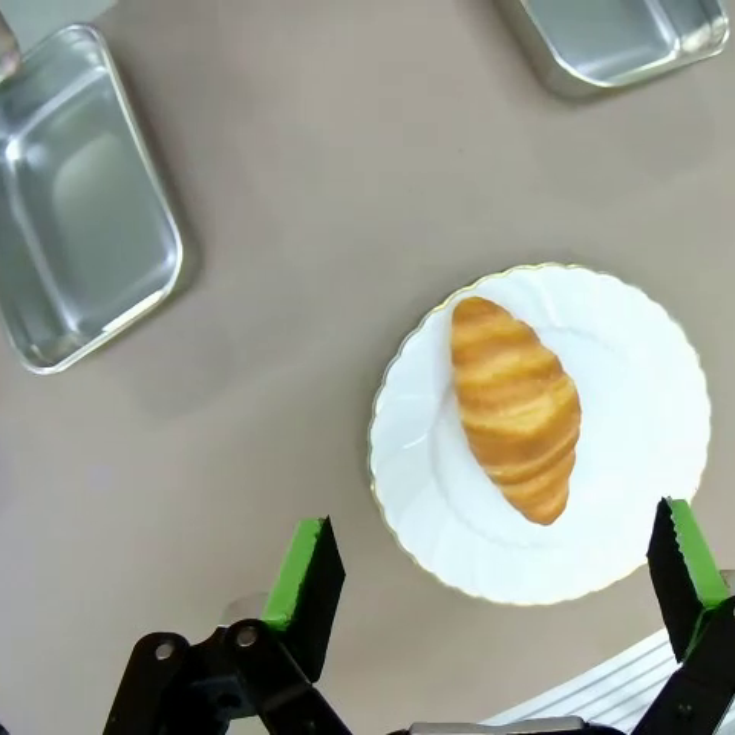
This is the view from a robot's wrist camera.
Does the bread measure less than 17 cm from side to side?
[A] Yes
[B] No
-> [A]
